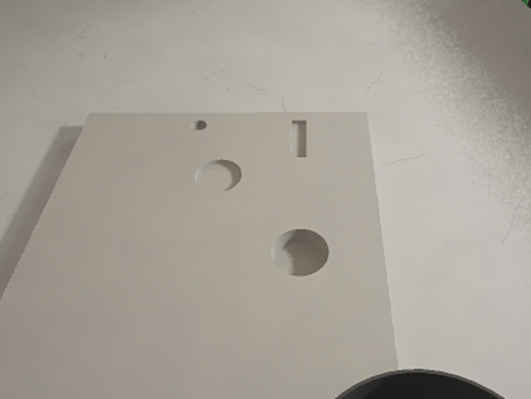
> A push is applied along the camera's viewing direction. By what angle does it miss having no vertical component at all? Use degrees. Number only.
48
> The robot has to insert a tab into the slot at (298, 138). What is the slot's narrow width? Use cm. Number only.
1
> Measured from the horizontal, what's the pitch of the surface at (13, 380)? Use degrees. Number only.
0
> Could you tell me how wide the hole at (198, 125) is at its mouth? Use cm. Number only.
1
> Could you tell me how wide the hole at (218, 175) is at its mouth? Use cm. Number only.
3
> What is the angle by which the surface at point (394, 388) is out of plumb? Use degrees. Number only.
1
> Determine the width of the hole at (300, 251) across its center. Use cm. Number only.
3
